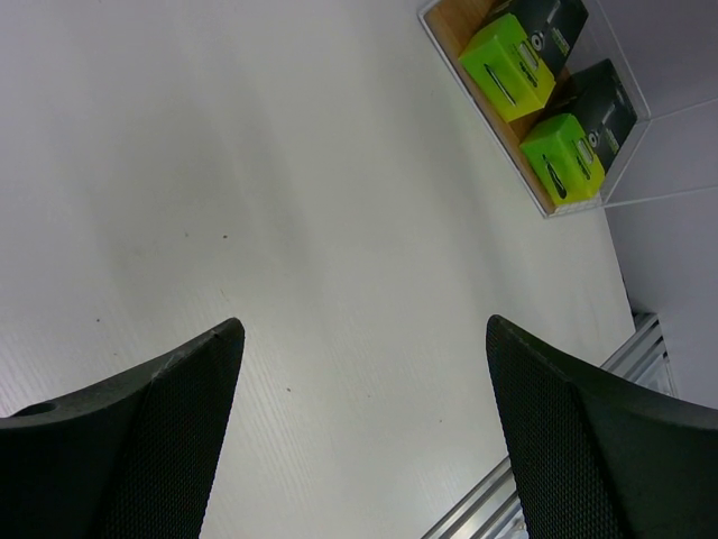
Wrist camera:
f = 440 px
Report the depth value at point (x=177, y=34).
34.3 cm.
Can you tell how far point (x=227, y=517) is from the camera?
34.0 cm.
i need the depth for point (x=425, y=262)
46.6 cm.
